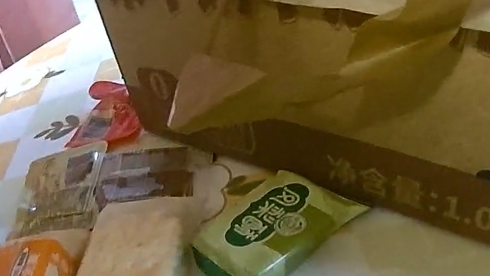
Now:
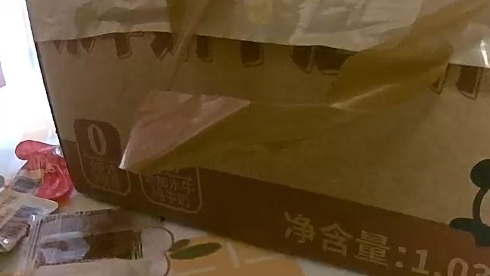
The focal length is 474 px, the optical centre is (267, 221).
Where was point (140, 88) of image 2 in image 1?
[191, 41]
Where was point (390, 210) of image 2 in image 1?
[421, 158]
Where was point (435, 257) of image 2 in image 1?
[465, 204]
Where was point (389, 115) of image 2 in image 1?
[414, 70]
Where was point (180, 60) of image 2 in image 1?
[220, 19]
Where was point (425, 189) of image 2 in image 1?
[451, 141]
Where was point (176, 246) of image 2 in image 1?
[233, 182]
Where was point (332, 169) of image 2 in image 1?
[366, 117]
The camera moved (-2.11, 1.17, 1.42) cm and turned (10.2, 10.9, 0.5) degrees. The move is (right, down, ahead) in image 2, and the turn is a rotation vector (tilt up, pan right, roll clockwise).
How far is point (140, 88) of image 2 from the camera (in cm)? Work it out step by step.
Match in image 1: (191, 41)
Lens distortion: too large to triangulate
Depth by eye ≈ 19.9 cm
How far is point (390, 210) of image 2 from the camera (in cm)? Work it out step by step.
Match in image 1: (421, 158)
Lens distortion: too large to triangulate
Depth by eye ≈ 17.5 cm
